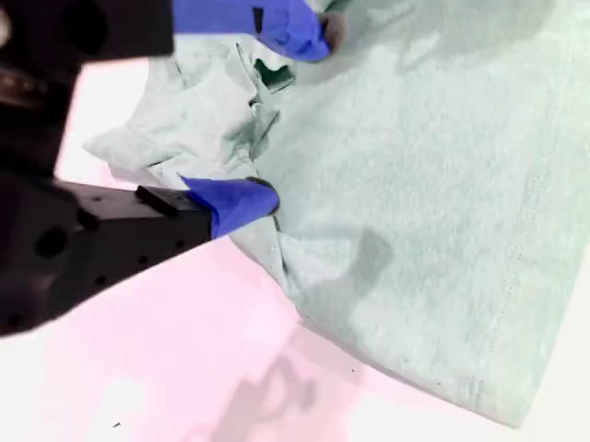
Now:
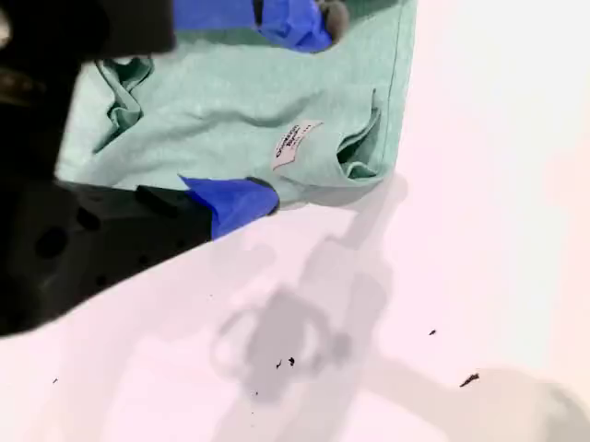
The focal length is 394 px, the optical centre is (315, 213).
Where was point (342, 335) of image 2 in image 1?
out of view
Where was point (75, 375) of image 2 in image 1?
[110, 409]
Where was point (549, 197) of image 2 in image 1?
out of view
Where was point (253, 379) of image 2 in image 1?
out of view
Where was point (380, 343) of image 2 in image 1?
out of view
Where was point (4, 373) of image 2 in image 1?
[10, 385]
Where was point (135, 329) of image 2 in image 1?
[216, 366]
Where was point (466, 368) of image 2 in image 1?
out of view
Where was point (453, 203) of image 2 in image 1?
out of view
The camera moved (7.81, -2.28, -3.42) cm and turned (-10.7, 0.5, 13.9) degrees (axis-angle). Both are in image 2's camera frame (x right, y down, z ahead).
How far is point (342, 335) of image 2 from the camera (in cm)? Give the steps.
In image 1: out of view, so can't triangulate
Depth: about 18.0 cm
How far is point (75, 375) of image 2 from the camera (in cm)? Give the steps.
In image 1: (110, 409)
Lens distortion: too large to triangulate
Depth: about 28.7 cm
